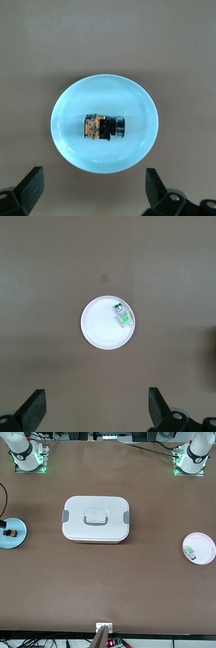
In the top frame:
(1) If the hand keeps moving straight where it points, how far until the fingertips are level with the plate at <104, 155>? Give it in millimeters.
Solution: 162 mm
